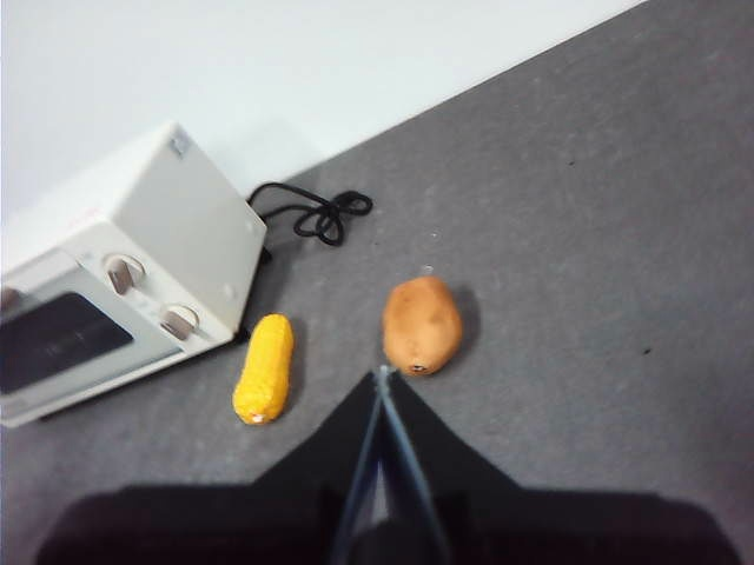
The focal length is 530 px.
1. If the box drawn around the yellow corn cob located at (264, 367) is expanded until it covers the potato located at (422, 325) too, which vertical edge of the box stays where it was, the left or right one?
left
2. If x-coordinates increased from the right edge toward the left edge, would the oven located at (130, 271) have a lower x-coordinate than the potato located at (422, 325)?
no
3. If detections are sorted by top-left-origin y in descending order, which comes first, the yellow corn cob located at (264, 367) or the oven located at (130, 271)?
the yellow corn cob
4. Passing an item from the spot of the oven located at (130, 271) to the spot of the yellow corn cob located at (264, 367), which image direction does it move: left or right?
right
